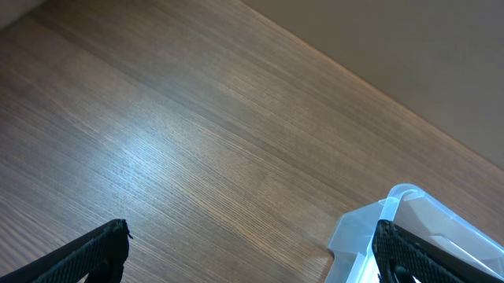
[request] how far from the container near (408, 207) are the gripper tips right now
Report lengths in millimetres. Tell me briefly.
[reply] Around 288 mm to the container.
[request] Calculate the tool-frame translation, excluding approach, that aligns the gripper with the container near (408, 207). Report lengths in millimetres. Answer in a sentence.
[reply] It's 189 mm to the right and 135 mm down.
